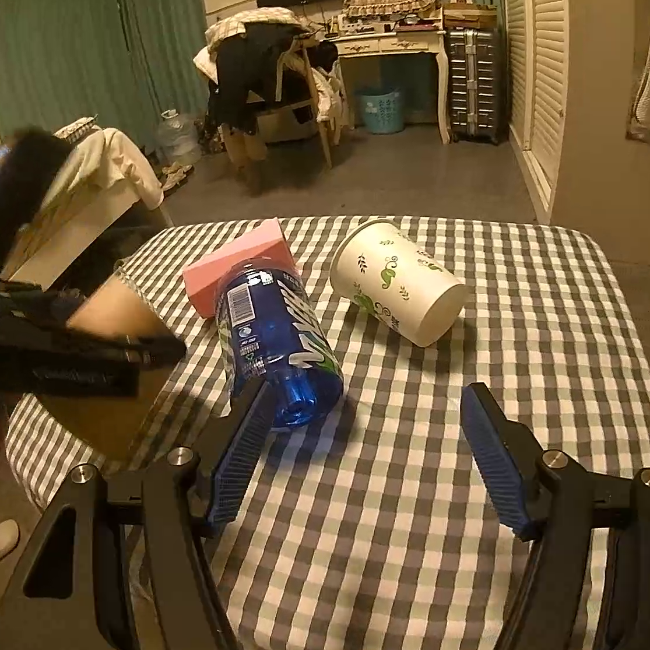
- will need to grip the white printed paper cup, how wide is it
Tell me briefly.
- Approximately 5.5 cm.
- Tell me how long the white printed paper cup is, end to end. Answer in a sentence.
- It's about 9.4 cm long.
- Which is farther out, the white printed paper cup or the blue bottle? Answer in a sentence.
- The white printed paper cup is the farther one.
